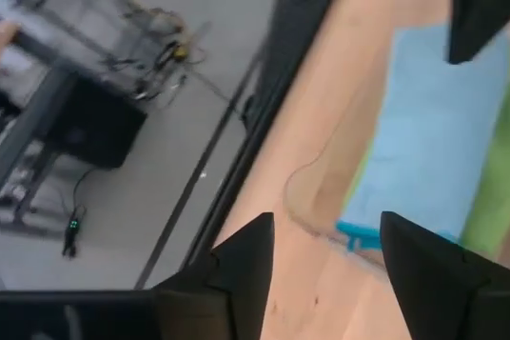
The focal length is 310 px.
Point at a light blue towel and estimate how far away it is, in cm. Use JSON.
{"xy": [442, 103], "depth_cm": 25.9}
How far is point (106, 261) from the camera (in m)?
1.90
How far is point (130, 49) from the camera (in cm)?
276.7
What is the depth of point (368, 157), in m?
0.27
